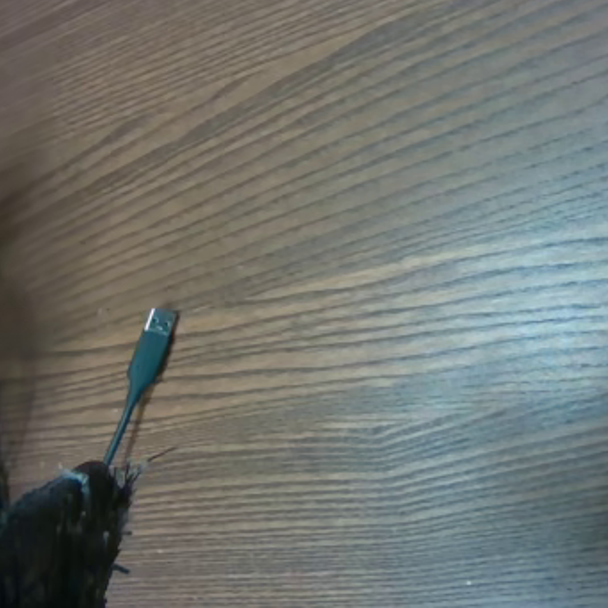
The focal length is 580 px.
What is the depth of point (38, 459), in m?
0.325
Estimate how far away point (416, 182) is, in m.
0.272
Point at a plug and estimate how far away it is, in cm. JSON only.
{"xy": [157, 332], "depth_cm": 30.2}
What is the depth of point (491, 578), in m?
0.240
